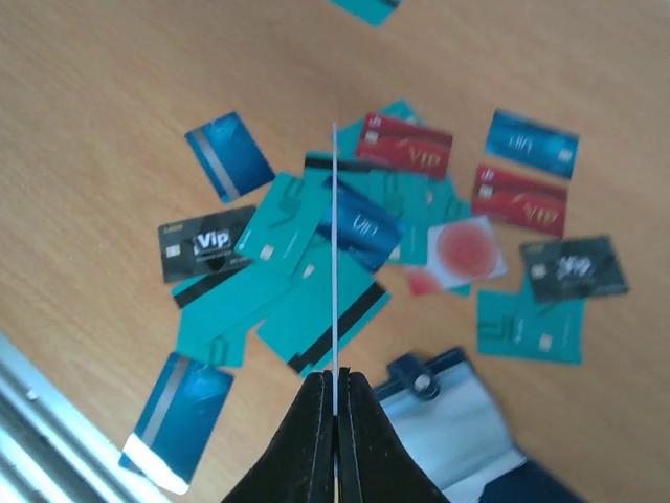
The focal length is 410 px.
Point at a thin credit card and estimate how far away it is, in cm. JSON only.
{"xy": [196, 245], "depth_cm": 34.6}
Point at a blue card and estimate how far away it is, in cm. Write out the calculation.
Location: (165, 444)
Endpoints: (144, 409), (208, 436)
Span in pixels = √((208 − 144)² + (436 − 409)²) = 69 px
Real span ≈ 5.2 cm
Depth = focal length × real span ÷ span in pixels = 410 × 5.2 ÷ 69 = 30.9 cm
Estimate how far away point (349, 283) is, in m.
0.34
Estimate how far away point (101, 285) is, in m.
0.33
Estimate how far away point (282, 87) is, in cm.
40.4
